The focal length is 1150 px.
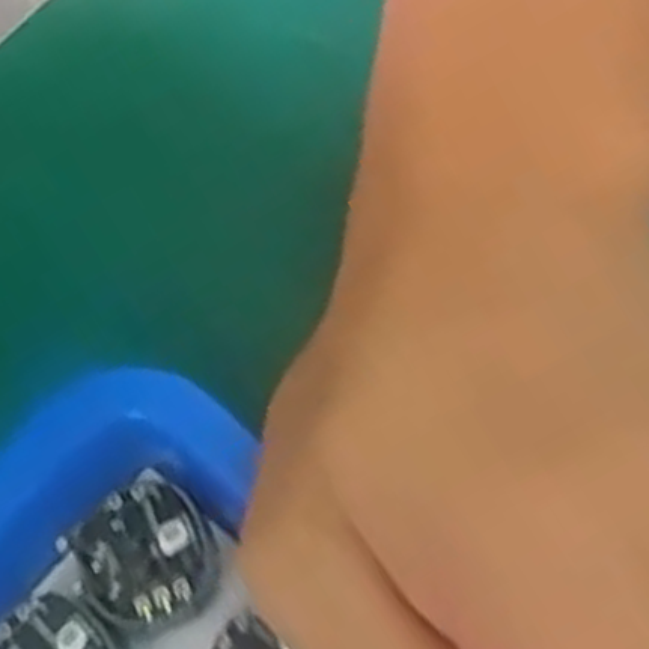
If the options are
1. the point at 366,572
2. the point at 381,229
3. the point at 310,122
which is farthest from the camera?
the point at 310,122

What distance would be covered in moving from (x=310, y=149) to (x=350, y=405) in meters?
0.132

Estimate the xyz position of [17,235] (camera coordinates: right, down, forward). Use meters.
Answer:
(-0.078, -0.022, 0.291)

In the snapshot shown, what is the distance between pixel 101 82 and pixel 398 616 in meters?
0.192

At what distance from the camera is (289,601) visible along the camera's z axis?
0.506ft

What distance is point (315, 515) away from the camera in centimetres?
15.2

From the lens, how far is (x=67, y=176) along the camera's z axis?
293 millimetres

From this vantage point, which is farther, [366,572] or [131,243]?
[131,243]

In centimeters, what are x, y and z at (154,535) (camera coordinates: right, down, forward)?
(-3.3, 4.0, 21.8)

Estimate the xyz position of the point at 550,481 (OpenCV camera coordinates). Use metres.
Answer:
(0.027, 0.019, 0.136)

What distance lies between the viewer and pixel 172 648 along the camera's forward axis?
0.212 metres

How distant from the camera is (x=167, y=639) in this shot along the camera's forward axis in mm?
213

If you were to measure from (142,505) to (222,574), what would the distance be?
21 millimetres

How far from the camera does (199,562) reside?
215 millimetres

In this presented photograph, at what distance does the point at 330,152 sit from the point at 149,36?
0.058m

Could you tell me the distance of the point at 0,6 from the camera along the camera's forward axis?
36.3 cm

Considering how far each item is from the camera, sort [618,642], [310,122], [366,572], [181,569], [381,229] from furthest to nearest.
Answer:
[310,122] → [181,569] → [381,229] → [366,572] → [618,642]

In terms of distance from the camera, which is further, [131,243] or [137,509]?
[131,243]

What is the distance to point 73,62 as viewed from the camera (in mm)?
297

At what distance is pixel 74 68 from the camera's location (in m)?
0.296

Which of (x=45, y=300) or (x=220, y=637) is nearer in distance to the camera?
(x=220, y=637)

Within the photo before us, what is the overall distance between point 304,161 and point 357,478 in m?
0.140
